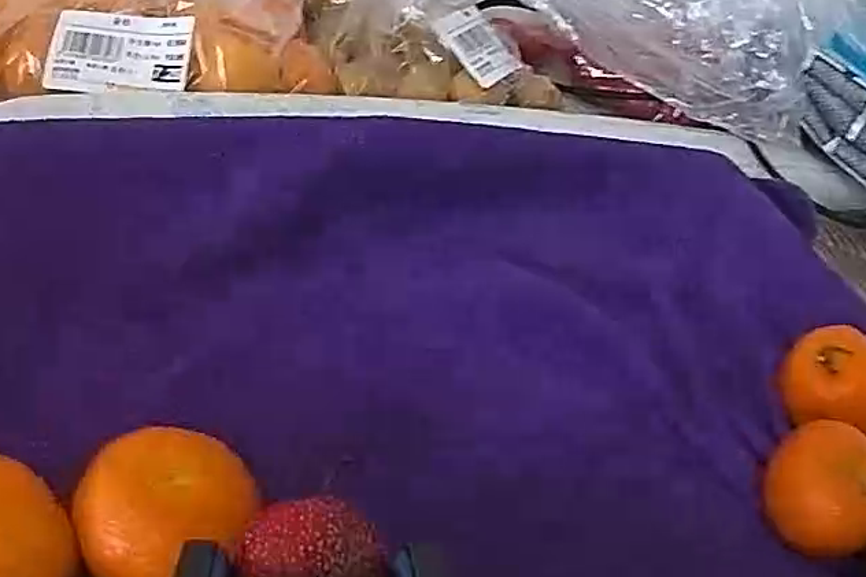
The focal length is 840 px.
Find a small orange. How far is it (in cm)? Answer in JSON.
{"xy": [151, 494], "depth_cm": 16.7}
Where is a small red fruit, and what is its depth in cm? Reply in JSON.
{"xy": [310, 562], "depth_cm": 11.3}
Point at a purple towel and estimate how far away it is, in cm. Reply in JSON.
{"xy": [524, 346], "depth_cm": 25.9}
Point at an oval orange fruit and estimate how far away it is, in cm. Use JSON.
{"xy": [828, 488], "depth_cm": 20.4}
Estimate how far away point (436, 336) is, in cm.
25.6
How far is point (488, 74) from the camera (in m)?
0.344
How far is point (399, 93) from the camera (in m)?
0.336
